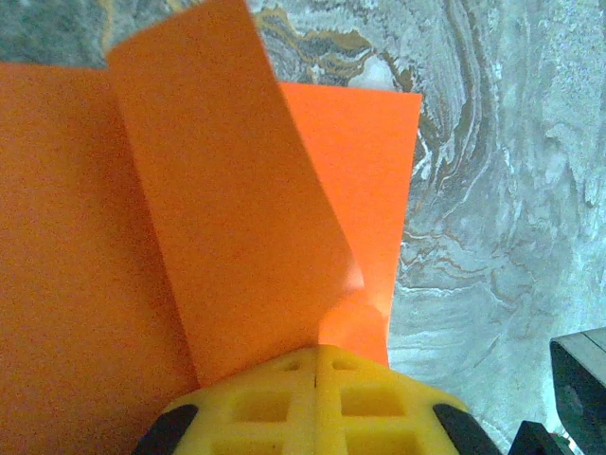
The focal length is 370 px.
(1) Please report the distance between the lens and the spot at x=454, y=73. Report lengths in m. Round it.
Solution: 0.10 m
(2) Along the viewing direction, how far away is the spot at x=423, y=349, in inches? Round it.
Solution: 5 in
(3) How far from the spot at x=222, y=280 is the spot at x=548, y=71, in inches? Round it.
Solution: 6 in
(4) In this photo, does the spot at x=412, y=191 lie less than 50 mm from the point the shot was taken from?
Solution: No
